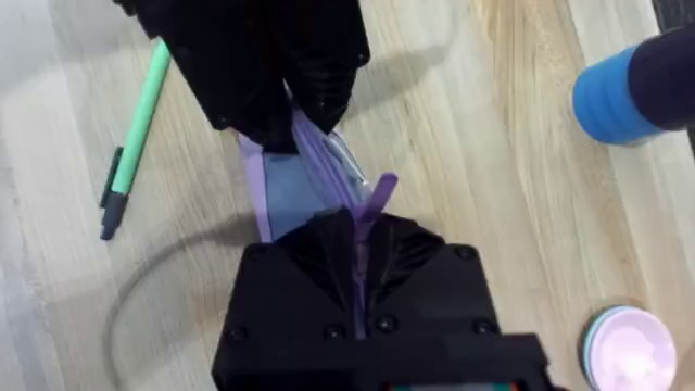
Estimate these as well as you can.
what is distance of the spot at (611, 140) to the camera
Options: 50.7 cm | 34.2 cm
34.2 cm
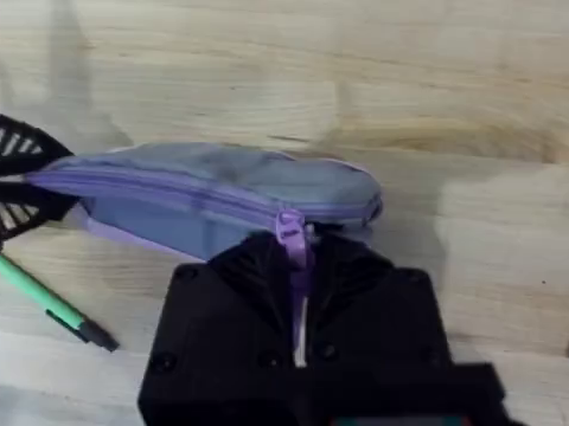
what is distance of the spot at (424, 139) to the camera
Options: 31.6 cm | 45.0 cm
31.6 cm
